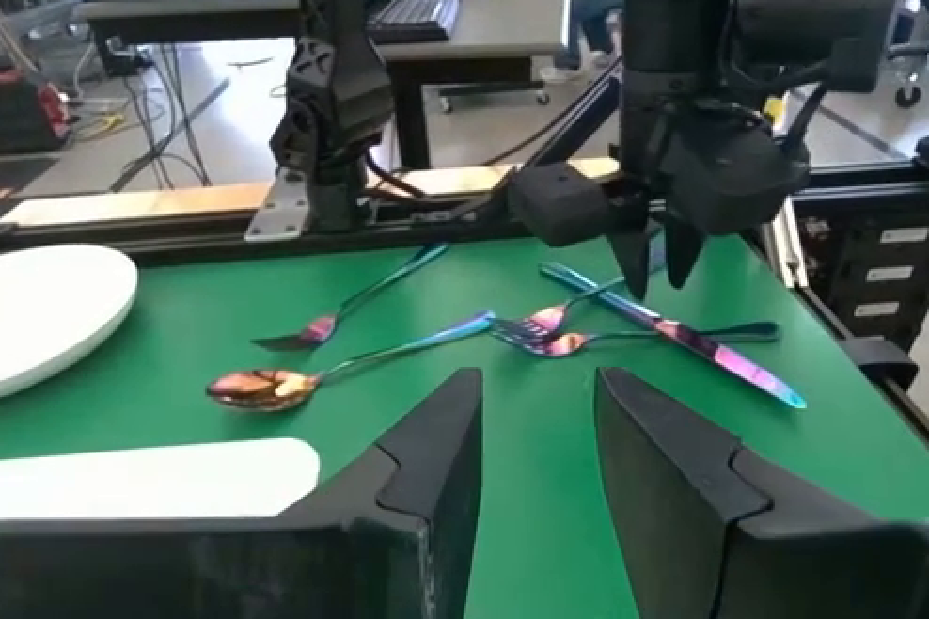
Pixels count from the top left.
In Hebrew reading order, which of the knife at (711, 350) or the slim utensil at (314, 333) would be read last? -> the slim utensil
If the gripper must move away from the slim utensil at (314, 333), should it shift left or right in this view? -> right
